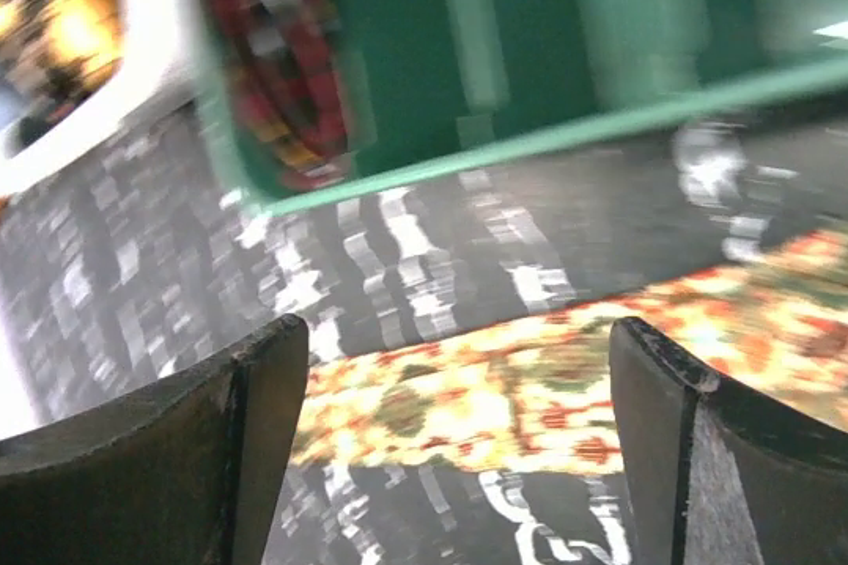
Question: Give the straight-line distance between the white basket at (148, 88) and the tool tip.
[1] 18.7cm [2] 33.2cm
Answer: 1

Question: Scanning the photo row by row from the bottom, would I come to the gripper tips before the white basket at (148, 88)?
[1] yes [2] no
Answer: 1

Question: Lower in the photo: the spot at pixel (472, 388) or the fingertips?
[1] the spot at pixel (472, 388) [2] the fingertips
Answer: 1

